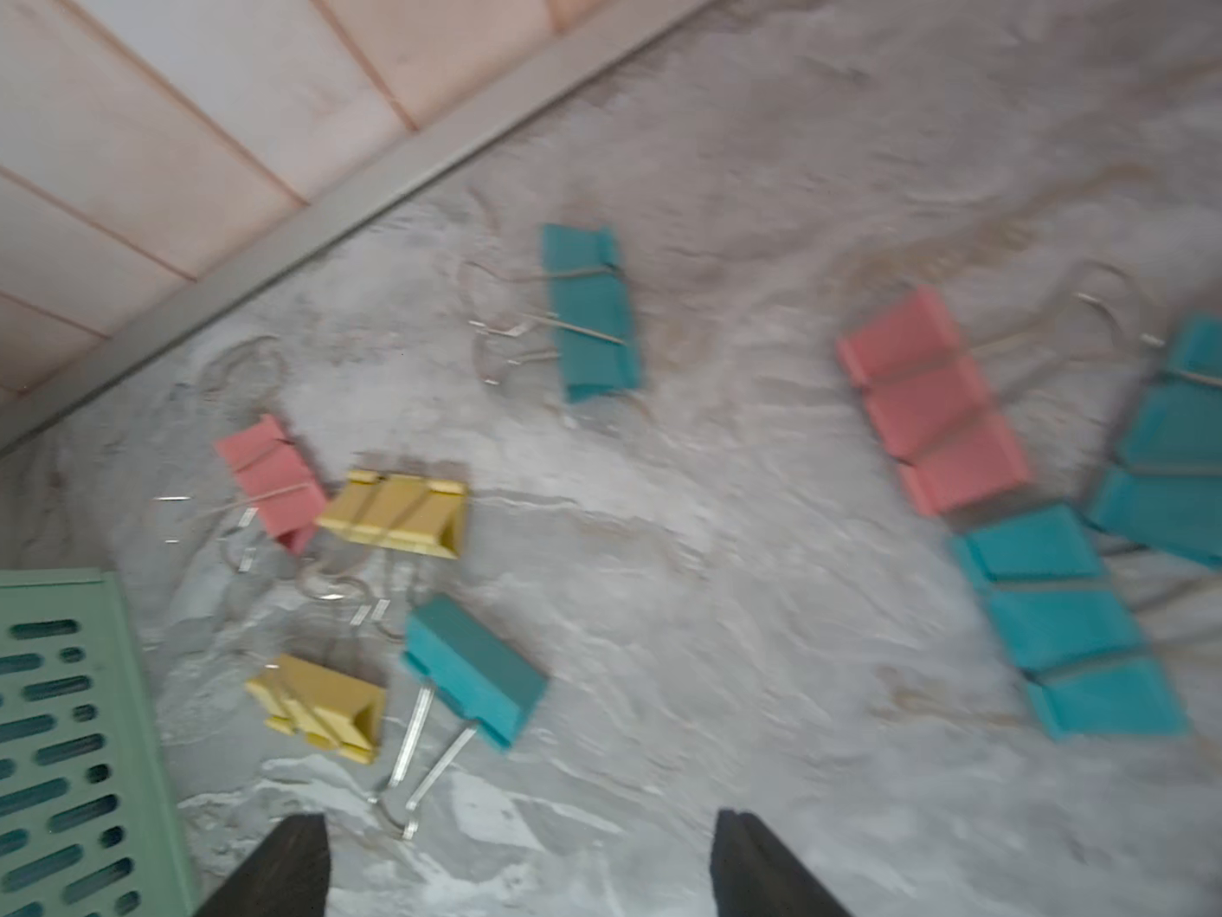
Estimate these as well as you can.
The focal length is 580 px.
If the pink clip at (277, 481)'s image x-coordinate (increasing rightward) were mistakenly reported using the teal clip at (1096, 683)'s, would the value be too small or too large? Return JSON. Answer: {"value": "too large"}
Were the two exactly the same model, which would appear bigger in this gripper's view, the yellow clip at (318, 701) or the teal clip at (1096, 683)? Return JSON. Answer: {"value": "the teal clip"}
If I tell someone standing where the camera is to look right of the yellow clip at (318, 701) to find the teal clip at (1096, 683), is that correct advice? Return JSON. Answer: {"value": "yes"}
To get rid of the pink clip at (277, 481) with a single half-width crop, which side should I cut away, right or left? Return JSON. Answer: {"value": "left"}
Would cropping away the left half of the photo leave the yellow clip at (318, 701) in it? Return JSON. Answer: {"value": "no"}
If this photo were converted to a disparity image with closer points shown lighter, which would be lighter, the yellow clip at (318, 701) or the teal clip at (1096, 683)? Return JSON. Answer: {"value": "the teal clip"}
